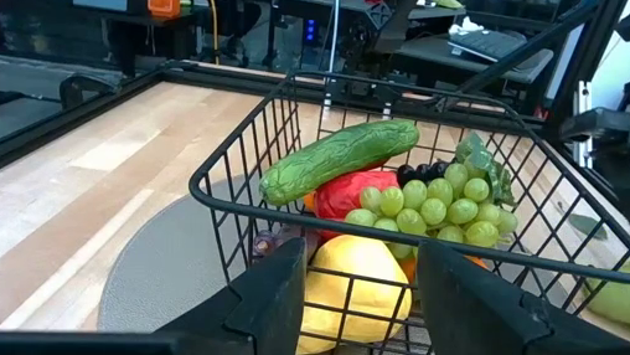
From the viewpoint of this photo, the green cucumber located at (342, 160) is 13.0 inches away.
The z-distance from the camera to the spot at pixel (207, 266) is 13.7 inches.
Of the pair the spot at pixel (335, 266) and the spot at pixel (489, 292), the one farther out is the spot at pixel (335, 266).
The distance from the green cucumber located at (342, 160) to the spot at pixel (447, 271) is 9.8 inches.
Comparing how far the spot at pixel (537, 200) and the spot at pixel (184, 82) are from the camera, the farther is the spot at pixel (184, 82).
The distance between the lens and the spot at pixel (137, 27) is 84.0 inches.
